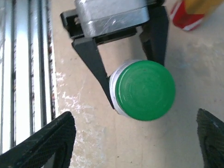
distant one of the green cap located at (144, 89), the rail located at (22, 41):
rail
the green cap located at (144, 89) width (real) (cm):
3.8
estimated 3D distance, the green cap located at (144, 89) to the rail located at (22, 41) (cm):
32.1
